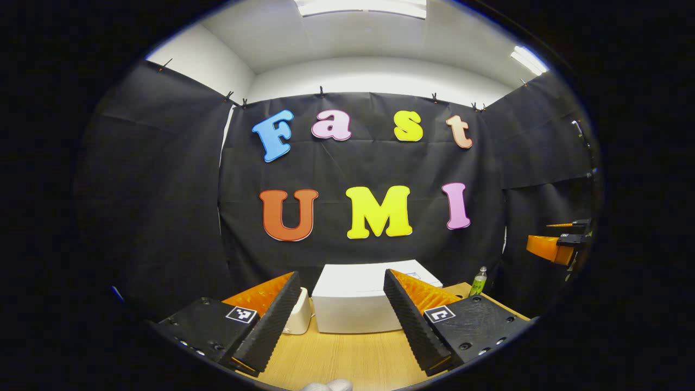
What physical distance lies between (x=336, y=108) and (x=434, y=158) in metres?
0.634

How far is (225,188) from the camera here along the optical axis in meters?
0.769

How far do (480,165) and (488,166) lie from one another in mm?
62

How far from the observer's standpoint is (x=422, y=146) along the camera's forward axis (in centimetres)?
85.6

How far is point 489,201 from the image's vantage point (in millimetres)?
751

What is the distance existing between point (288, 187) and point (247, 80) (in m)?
1.252

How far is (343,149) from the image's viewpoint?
0.844 m

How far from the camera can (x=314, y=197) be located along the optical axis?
819 millimetres

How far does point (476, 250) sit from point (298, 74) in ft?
6.083

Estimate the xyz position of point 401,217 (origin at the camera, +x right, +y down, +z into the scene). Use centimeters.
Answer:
(27.7, 10.8, 83.0)

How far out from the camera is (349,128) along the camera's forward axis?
0.857m

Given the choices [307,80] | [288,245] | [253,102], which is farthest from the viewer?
[307,80]

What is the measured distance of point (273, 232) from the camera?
2.560ft

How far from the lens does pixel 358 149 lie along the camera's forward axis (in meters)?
0.846

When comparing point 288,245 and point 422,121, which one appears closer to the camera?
point 288,245

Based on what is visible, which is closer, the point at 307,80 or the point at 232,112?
the point at 232,112

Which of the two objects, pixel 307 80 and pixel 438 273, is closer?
pixel 438 273

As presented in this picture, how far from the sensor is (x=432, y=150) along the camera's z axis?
33.58 inches

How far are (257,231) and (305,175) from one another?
0.407 m

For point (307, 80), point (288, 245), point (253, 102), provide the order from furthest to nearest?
point (307, 80), point (253, 102), point (288, 245)

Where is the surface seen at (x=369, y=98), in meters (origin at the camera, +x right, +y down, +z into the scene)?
(0.140, -0.682, 0.873)

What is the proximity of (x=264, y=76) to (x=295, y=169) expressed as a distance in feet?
3.928

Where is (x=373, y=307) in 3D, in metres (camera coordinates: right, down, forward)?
(0.078, 0.348, 0.393)
